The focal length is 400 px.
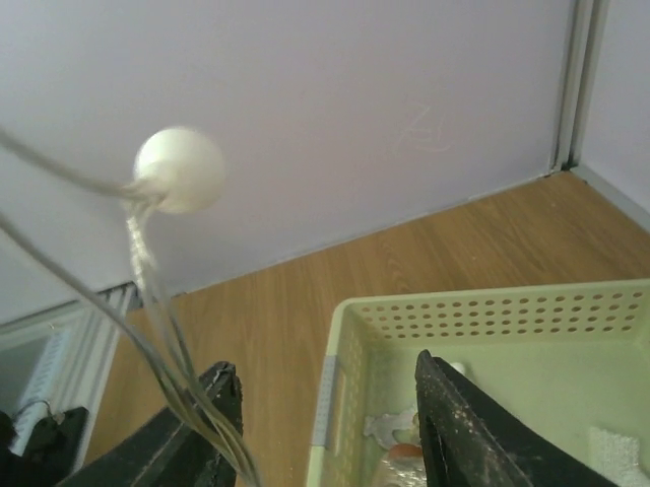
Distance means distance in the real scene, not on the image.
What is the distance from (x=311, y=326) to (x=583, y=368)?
29.1 cm

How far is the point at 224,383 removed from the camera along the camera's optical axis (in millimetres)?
82

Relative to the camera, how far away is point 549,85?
539 millimetres

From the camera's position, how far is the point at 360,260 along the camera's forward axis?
0.56m

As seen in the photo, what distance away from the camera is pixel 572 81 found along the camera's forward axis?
526 mm

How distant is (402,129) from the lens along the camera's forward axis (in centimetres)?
54.8

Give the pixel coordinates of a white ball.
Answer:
(180, 168)

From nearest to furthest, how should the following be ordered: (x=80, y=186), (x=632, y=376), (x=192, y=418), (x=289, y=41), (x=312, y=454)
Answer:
(x=192, y=418), (x=312, y=454), (x=632, y=376), (x=289, y=41), (x=80, y=186)

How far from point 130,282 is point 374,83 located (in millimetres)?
496

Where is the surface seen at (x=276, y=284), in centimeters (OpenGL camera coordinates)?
(-7.1, -5.6, -56.7)

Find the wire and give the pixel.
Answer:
(153, 305)

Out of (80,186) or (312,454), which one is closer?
(312,454)

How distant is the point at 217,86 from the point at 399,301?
0.33 meters

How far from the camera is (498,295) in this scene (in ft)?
1.19

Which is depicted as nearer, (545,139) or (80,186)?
(80,186)

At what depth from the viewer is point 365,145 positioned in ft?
1.82

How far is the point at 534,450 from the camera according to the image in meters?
0.05

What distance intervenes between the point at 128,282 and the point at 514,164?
65.2 cm

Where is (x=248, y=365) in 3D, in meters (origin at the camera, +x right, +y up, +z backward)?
(-0.095, -0.146, -0.480)
